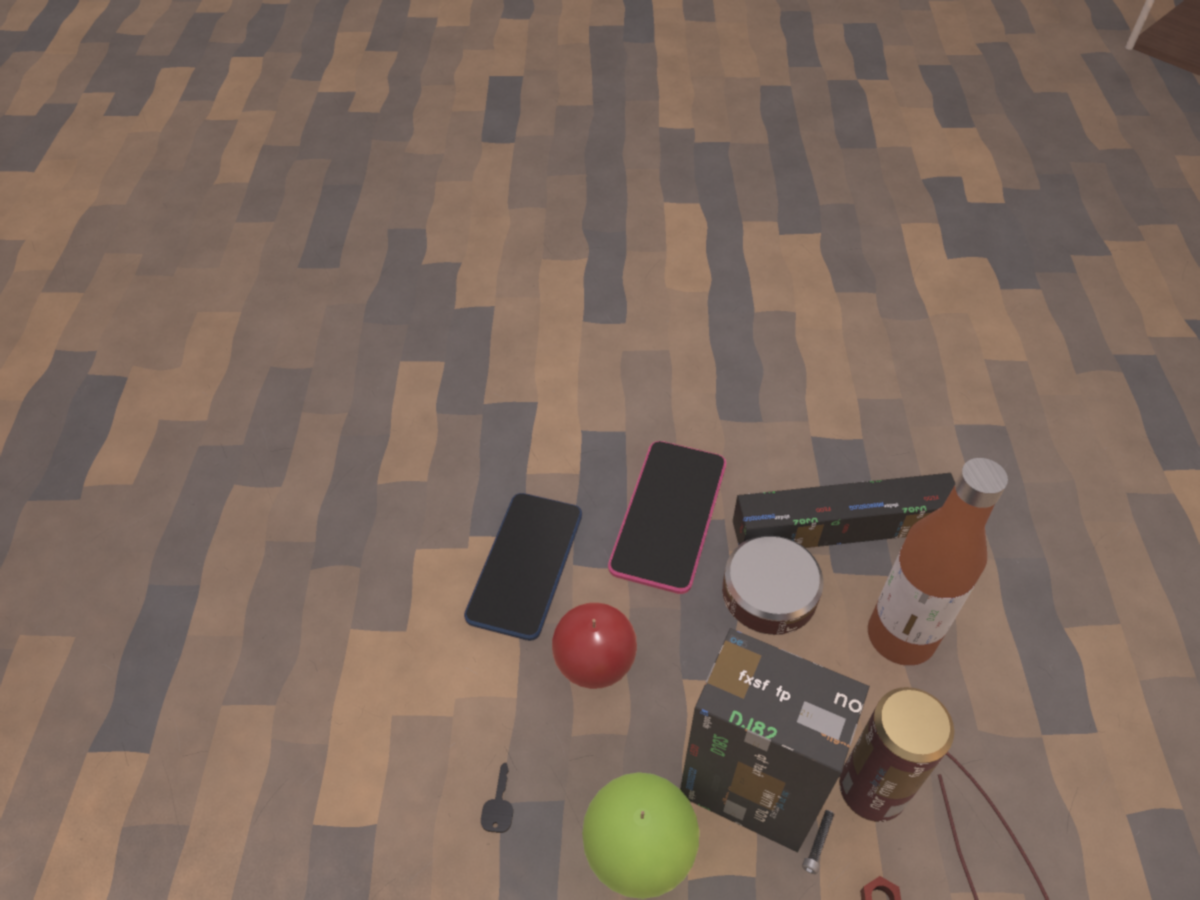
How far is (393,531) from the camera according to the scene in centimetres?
90.2

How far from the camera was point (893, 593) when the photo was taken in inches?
30.04

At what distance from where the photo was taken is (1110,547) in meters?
0.89

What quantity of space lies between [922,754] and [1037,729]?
0.682 ft

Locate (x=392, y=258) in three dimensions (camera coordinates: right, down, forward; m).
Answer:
(-0.247, -0.228, 1.141)

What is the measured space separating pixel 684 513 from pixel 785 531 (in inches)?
3.85

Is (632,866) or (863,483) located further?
(863,483)

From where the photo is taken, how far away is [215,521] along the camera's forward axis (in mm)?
910

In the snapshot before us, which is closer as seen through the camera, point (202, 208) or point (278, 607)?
point (278, 607)

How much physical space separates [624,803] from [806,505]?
0.32 meters

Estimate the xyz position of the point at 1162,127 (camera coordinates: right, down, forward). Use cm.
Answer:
(76.1, -43.6, 129.8)

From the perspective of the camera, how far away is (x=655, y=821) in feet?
2.17

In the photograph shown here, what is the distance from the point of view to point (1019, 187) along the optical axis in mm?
1219

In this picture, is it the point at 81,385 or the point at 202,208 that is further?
the point at 202,208

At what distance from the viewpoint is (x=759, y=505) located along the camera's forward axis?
2.836 ft

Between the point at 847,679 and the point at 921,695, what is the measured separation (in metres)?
0.07

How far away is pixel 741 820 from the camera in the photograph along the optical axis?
725mm
